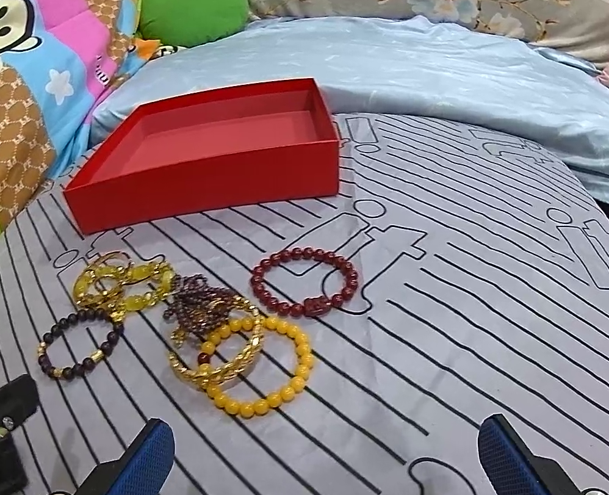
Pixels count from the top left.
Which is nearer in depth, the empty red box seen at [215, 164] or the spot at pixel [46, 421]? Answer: the spot at pixel [46, 421]
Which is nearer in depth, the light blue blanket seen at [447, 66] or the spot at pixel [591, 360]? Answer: the spot at pixel [591, 360]
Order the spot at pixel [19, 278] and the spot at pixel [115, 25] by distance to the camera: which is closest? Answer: the spot at pixel [19, 278]
